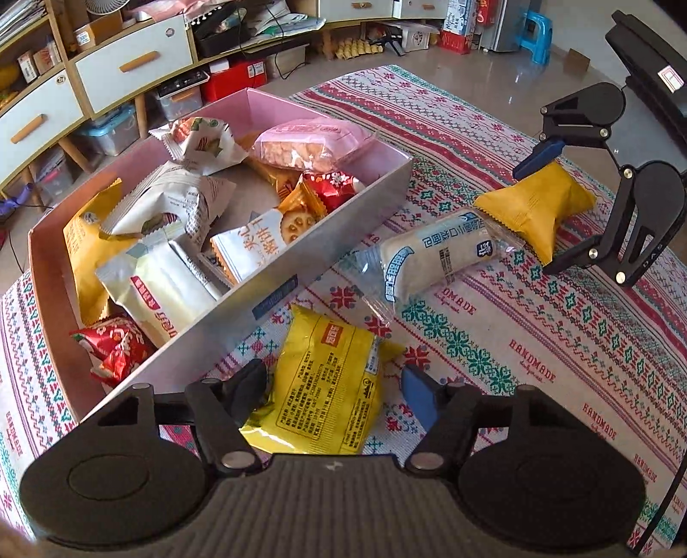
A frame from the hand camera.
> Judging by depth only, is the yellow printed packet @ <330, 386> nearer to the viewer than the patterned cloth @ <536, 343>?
yep
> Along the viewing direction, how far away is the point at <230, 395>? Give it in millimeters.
Maybe 101 mm.
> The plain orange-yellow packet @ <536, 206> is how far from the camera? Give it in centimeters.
18.9 cm.
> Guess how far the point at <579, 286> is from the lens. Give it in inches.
That's 7.8 in.
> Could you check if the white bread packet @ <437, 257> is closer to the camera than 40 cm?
yep
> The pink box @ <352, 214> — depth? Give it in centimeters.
I'd estimate 18.4 cm.
